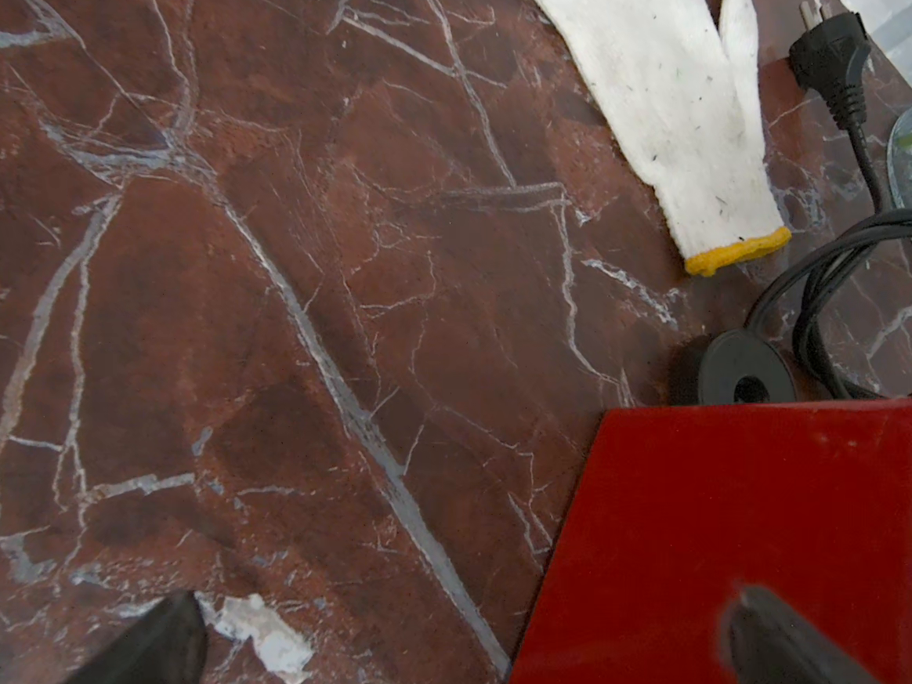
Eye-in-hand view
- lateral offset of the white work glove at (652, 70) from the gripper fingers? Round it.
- right by 9 cm
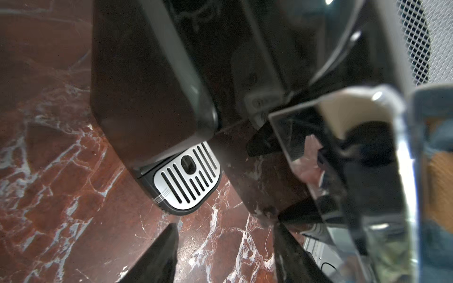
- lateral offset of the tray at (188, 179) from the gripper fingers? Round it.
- left by 5 cm
